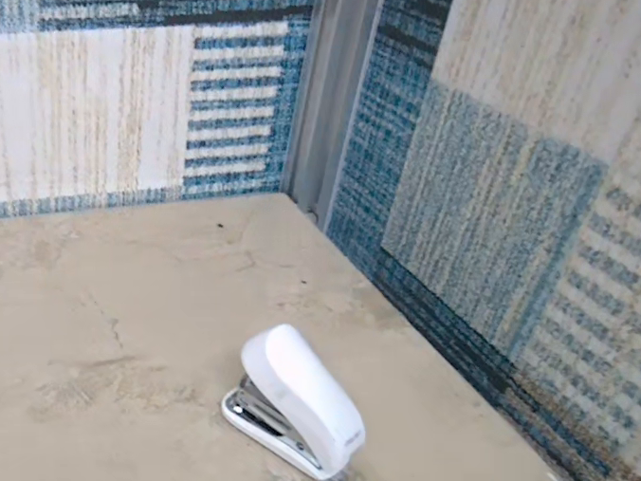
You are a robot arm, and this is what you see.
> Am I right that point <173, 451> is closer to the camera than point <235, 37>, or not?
Yes.
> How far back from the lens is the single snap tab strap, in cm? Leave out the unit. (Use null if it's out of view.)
null
